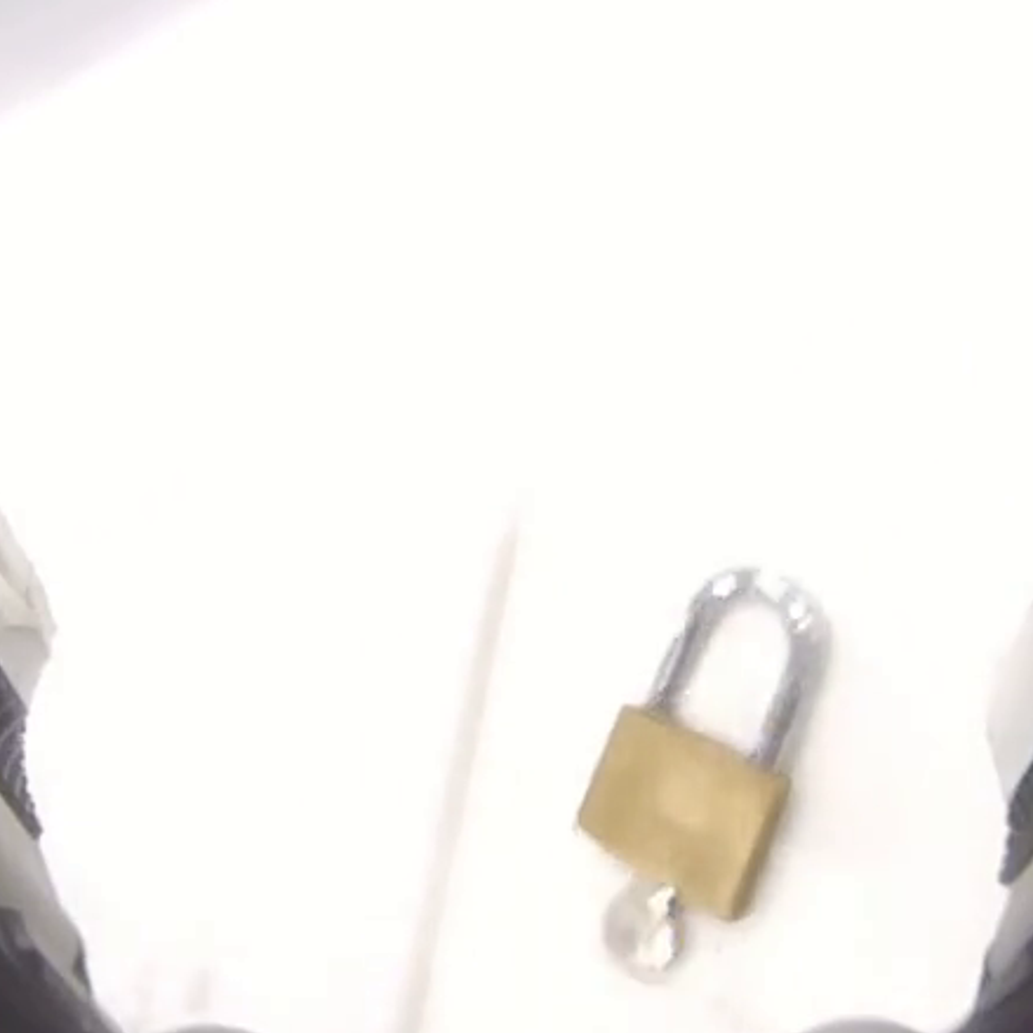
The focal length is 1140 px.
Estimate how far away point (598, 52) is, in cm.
36.2
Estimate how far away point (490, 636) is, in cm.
31.4
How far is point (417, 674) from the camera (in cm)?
32.3
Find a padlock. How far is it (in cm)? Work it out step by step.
Location: (678, 805)
Endpoints: (654, 880), (771, 575)
Apparent size = √((771 − 654)² + (880 − 575)²) = 327 px
Actual size ≈ 7.6 cm
Distance = focal length × actual size ÷ apparent size = 1140 × 7.6 ÷ 327 = 26.5 cm
